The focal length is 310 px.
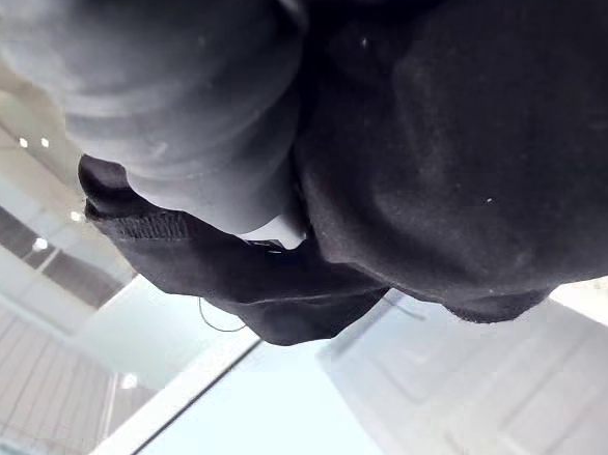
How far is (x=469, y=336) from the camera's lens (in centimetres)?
43.4

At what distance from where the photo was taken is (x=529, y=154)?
0.071 meters

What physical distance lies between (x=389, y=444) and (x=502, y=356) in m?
0.177

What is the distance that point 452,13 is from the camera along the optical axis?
0.219 ft

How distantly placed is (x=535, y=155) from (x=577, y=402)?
383 mm

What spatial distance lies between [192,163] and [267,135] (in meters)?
0.017

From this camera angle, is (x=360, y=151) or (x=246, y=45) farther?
(x=360, y=151)

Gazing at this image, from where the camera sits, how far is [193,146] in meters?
0.060

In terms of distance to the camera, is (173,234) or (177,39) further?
(173,234)

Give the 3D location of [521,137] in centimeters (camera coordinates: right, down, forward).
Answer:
(4.7, -1.9, 7.0)

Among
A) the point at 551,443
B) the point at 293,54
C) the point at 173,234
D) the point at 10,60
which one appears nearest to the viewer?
the point at 10,60

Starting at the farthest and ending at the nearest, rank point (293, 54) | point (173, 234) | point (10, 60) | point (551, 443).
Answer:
1. point (551, 443)
2. point (173, 234)
3. point (293, 54)
4. point (10, 60)

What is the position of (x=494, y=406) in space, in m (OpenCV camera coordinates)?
(0.213, 0.202, 0.354)

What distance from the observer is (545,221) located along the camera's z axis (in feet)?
0.250

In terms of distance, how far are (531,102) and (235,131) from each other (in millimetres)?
62

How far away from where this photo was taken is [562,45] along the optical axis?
0.066 metres

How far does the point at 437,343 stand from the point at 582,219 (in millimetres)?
432

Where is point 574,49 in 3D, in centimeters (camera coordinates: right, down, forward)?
(5.6, -3.7, 6.6)

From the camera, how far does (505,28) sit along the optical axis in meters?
0.066

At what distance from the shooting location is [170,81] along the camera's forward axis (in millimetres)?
48

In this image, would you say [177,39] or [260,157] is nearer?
[177,39]

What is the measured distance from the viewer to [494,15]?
65 millimetres

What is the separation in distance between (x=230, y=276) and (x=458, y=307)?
0.241 ft
